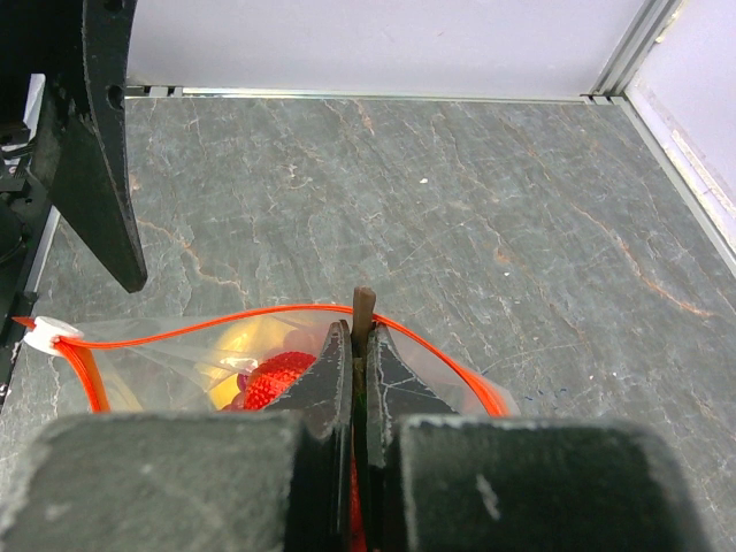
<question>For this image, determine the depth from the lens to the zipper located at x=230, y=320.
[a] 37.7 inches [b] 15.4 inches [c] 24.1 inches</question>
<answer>[b] 15.4 inches</answer>
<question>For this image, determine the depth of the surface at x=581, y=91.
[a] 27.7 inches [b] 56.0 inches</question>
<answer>[a] 27.7 inches</answer>
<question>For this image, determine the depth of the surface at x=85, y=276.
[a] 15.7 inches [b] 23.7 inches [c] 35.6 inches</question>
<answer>[a] 15.7 inches</answer>
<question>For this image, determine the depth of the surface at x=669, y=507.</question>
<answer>1.2 inches.</answer>
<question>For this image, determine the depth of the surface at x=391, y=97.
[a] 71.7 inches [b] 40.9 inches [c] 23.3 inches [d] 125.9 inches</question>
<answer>[c] 23.3 inches</answer>
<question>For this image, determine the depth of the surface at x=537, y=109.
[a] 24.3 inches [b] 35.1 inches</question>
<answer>[a] 24.3 inches</answer>
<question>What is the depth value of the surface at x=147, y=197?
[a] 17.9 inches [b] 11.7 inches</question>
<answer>[a] 17.9 inches</answer>
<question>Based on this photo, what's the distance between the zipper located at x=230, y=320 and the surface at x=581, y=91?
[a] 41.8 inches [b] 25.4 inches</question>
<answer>[b] 25.4 inches</answer>
